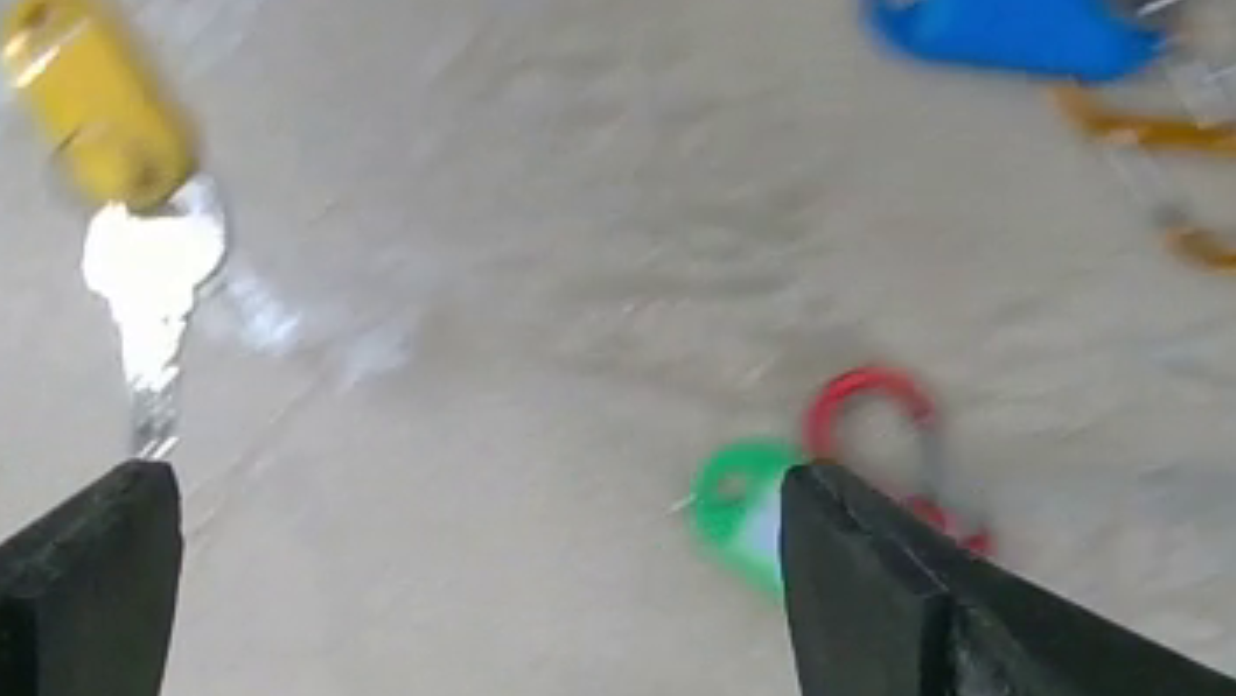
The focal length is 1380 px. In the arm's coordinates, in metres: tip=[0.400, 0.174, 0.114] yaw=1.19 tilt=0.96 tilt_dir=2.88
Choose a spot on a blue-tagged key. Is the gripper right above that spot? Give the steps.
Blue-tagged key: pixel (999, 8)
Spot straight below the gripper: (579, 460)
Gap right in the picture: about 0.073 m
Gap up in the picture: about 0.076 m
Picture right, in the arm's axes = (cos(yaw), sin(yaw)) = (cos(1.19), sin(1.19)) = (0.372, 0.928)
Picture up, in the arm's axes = (-sin(yaw), cos(yaw)) = (-0.928, 0.372)
Move = gap right * picture right + gap up * picture up = 0.073 * (0.372, 0.928) + 0.076 * (-0.928, 0.372) = (-0.043, 0.096) m
New position = tip + move = (0.400, 0.174) + (-0.043, 0.096) = (0.357, 0.270) m
Distance to move = sqrt((-0.043)^2 + 0.096^2) = 0.105 m
Lined up (within 0.02 m)? 0.105 >= 0.02, so no
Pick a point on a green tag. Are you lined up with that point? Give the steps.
Green tag: pixel (740, 480)
Spot straight below the gripper: (579, 460)
Gap right in the picture: about 0.028 m
Gap up in the picture: about -0.004 m
Picture right, in the arm's axes = (cos(yaw), sin(yaw)) = (cos(1.19), sin(1.19)) = (0.372, 0.928)
Picture up, in the arm's axes = (-sin(yaw), cos(yaw)) = (-0.928, 0.372)
Move = gap right * picture right + gap up * picture up = 0.028 * (0.372, 0.928) + (-0.004) * (-0.928, 0.372) = (0.014, 0.024) m
New position = tip + move = (0.400, 0.174) + (0.014, 0.024) = (0.414, 0.198) m
Distance to move = sqrt(0.014^2 + 0.024^2) = 0.028 m
Lined up (within 0.02 m)? 0.028 >= 0.02, so no
